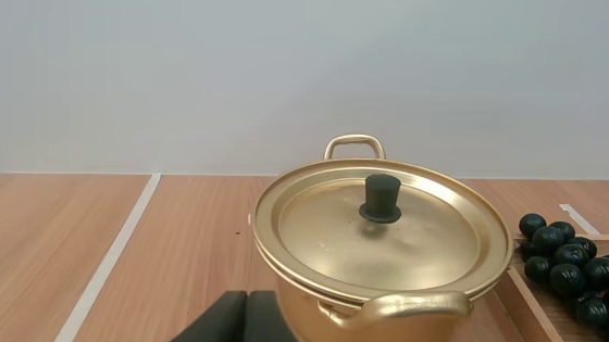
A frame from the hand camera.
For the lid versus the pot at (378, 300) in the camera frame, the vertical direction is up.
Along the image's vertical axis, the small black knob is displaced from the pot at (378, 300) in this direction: up.
